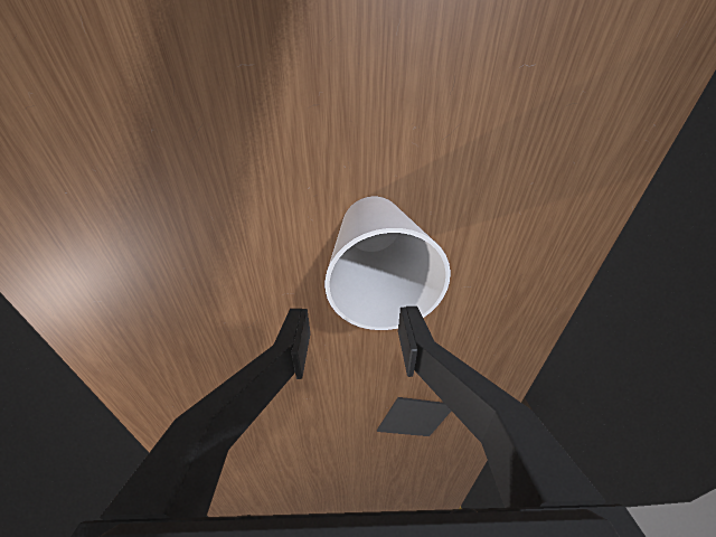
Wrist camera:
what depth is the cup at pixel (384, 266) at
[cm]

25.3 cm or so.

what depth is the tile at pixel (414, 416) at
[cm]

45.5 cm or so.

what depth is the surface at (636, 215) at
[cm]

116.6 cm or so.

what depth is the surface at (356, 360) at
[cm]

37.2 cm or so.

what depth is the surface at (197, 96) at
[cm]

19.7 cm or so.

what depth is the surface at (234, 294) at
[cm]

29.7 cm or so.

